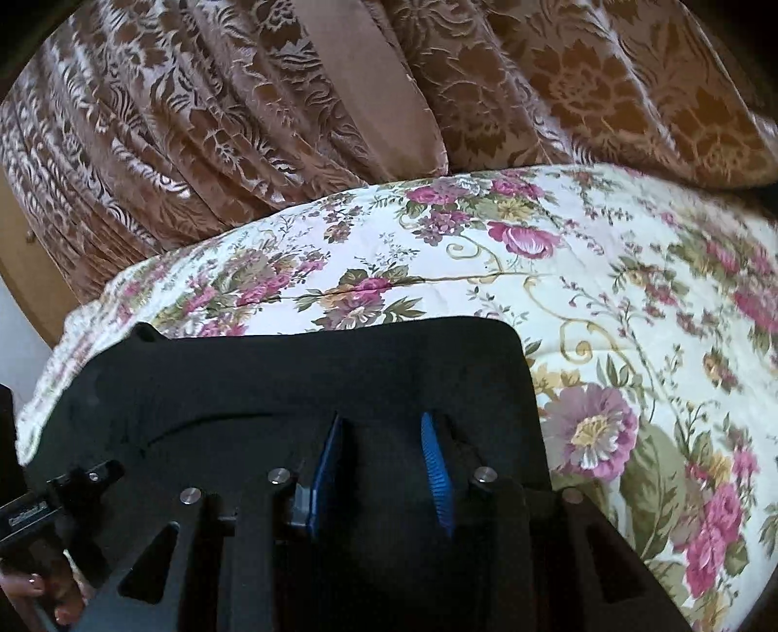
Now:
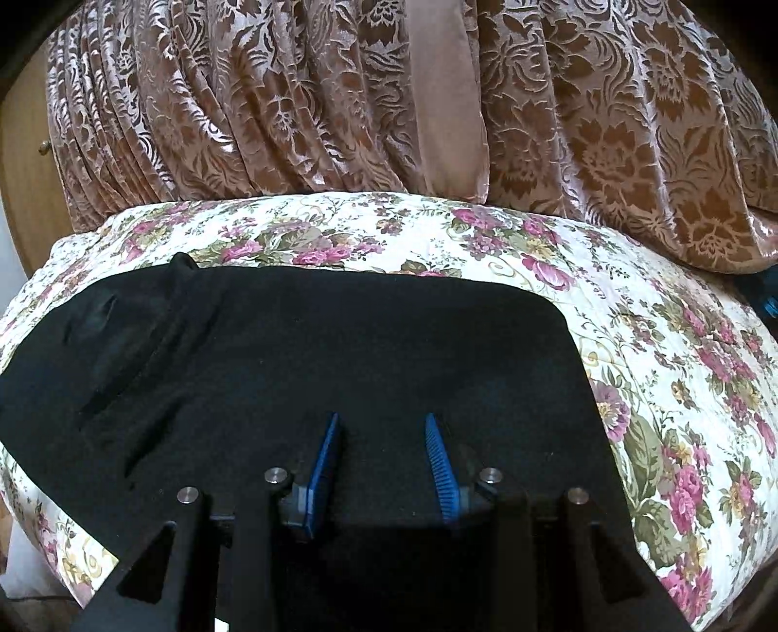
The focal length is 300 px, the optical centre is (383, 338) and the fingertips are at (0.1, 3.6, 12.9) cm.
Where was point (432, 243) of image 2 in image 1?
[381, 239]
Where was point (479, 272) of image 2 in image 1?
[432, 264]
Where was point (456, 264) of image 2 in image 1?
[405, 258]
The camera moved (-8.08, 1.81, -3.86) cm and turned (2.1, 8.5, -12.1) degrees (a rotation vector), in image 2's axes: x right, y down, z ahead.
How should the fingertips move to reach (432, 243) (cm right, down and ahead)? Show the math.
Match in image 1: (381, 239)
Lens distortion: small
Without the rotation = (381, 239) rotated by (-2.1, -8.5, 12.1) degrees = (356, 247)
Shift in x = 356 − 432 = -76 px
Pixels from centre = 356 − 383 = -27 px
Depth = (focal length × move right − pixels from centre × move ahead) / shift = (300 × (-8.08) − (-27) × (-3.86)) / (-76) = (-2424 − 104.22) / (-76) = -2528.22 / (-76) = 33.3 cm
Right of the camera ≈ 5.7 cm
Down from the camera ≈ -11.1 cm
From the fingertips = (right, down, depth) − fingertips = (5.7, -11.1, 33.3) − (0.1, 3.6, 12.9) = (5.6, -14.7, 20.4) cm
Would closing now pinch that exact spot? no
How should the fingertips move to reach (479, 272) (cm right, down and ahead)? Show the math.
Match in image 1: (432, 264)
Lens distortion: small
Without the rotation = (432, 264) rotated by (-2.1, -8.5, 12.1) degrees = (400, 284)
Shift in x = 400 − 479 = -79 px
Pixels from centre = 400 − 383 = 17 px
Depth = (focal length × move right − pixels from centre × move ahead) / shift = (300 × (-8.08) − 17 × (-3.86)) / (-79) = (-2424 − (-65.62)) / (-79) = -2358.38 / (-79) = 29.9 cm
Right of the camera ≈ 10.2 cm
Down from the camera ≈ -6.9 cm
From the fingertips = (right, down, depth) − fingertips = (10.2, -6.9, 29.9) − (0.1, 3.6, 12.9) = (10.1, -10.5, 17.0) cm
Would closing now pinch that exact spot? no
